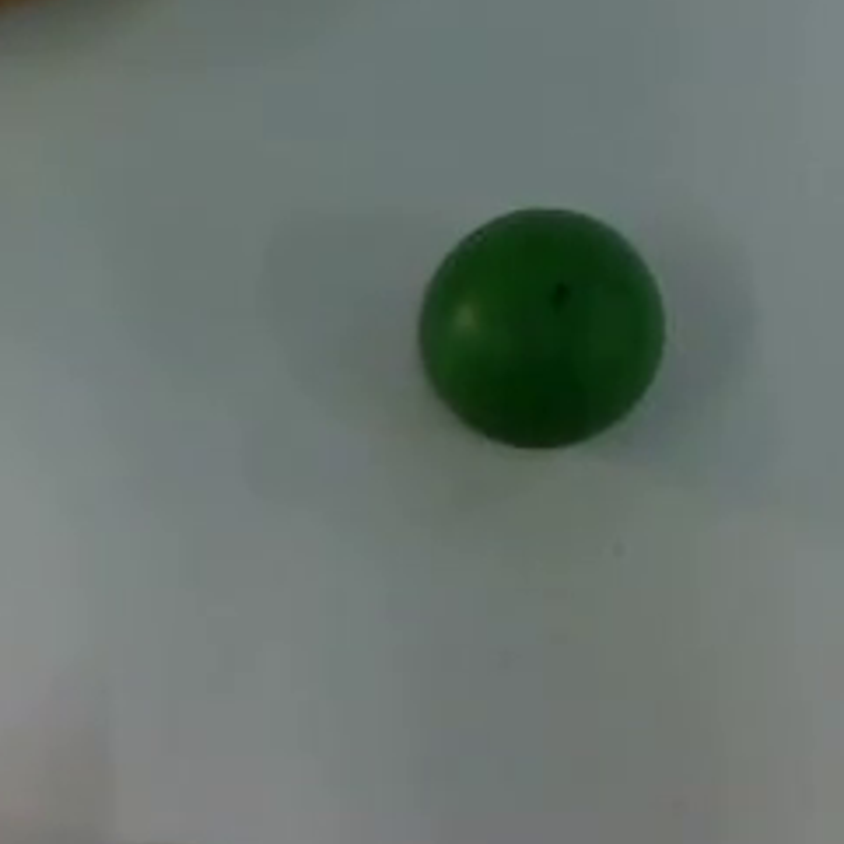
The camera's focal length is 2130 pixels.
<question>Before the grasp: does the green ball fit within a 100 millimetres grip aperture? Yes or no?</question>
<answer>Yes</answer>
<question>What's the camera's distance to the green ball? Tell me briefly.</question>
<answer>The depth is 378 millimetres.</answer>
